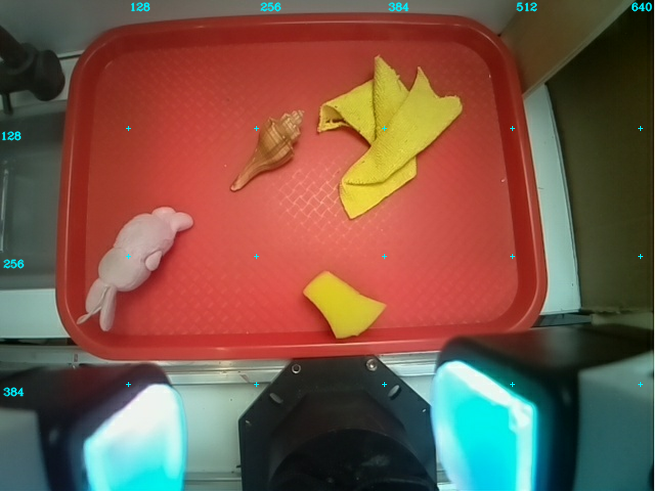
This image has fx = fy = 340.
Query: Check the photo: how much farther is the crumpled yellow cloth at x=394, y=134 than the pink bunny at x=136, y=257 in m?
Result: Looks like 0.043 metres.
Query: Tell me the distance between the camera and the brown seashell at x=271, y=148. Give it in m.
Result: Roughly 0.291 metres.
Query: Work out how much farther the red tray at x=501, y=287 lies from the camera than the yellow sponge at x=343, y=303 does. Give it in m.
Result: Depth difference is 0.041 metres.
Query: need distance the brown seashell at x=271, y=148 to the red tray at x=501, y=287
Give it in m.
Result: Roughly 0.247 metres.
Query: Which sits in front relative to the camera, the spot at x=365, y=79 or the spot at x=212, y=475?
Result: The spot at x=212, y=475 is nearer.
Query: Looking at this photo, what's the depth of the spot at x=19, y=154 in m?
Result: That's 0.311 metres.
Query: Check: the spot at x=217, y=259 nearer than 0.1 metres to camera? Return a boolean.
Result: False
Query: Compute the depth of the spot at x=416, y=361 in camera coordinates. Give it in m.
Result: Approximately 0.295 metres.
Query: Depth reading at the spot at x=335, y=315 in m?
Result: Its depth is about 0.269 metres.
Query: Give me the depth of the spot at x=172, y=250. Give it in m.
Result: The spot at x=172, y=250 sits about 0.296 metres away.
